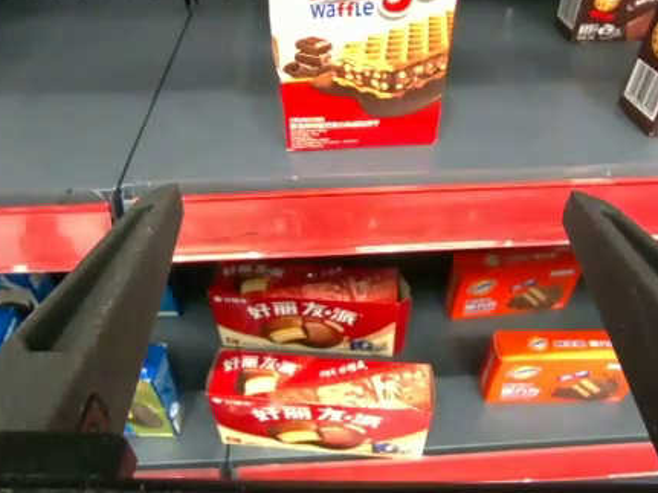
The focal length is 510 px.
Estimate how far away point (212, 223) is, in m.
0.290
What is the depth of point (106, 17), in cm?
47.4
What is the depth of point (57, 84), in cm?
38.4
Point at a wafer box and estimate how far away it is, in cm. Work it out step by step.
Pixel: (359, 35)
Edge pixels: (274, 47), (451, 47)
Span in pixels = 451 − 274 = 177 px
True span ≈ 9.7 cm
Distance = focal length × true span ÷ span in pixels = 510 × 9.7 ÷ 177 = 27.9 cm
